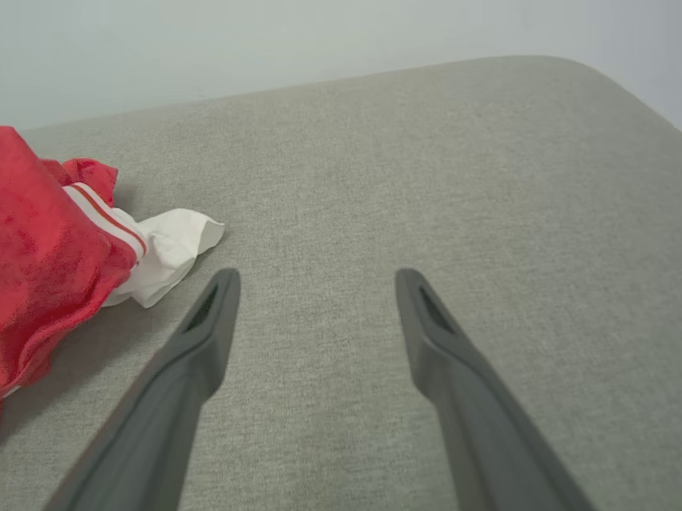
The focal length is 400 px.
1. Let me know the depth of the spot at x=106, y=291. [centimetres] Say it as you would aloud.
Seventeen centimetres
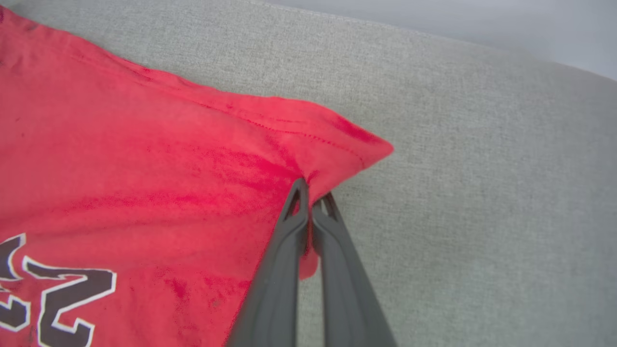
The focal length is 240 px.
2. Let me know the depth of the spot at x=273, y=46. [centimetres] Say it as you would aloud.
Eighteen centimetres
